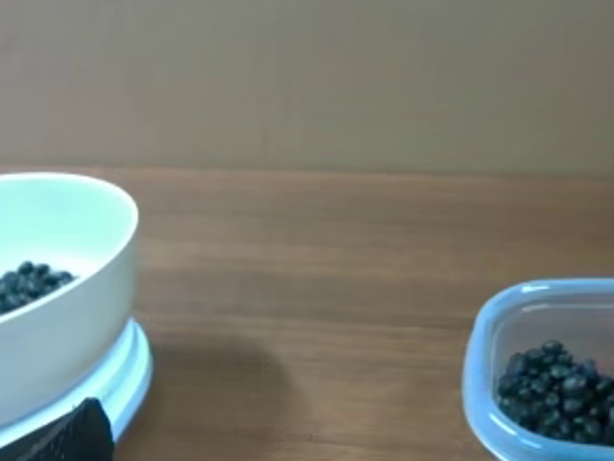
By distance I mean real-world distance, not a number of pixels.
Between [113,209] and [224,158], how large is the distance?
0.295m

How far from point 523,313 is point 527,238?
0.655 ft

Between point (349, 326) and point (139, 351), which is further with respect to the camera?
point (349, 326)

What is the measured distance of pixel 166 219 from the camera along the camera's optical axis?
59.6 cm

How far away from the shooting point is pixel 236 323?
455mm

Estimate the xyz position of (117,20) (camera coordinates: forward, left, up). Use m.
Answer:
(0.646, 0.163, 0.187)

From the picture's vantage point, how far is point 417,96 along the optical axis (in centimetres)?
60.3

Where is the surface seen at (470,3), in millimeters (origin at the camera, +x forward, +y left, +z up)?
(552, -135, 190)

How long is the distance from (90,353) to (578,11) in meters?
0.439

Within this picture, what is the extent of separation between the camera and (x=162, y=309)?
48.0cm

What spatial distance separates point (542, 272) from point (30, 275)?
318mm

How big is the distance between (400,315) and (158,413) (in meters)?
0.150

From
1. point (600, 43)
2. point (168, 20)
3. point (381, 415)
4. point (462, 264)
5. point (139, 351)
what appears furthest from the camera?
point (168, 20)

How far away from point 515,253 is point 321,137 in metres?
0.233

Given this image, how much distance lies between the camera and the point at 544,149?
594 millimetres

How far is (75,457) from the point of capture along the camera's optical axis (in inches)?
3.73

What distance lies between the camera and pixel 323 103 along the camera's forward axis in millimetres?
630

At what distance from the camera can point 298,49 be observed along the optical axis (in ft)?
2.010

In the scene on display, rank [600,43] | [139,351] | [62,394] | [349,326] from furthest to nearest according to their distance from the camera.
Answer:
1. [600,43]
2. [349,326]
3. [139,351]
4. [62,394]

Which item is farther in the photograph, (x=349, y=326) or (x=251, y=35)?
(x=251, y=35)

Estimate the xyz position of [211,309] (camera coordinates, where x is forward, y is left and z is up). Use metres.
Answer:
(0.473, 0.059, -0.051)

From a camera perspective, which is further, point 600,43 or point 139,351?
point 600,43

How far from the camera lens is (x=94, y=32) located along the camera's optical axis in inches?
25.89
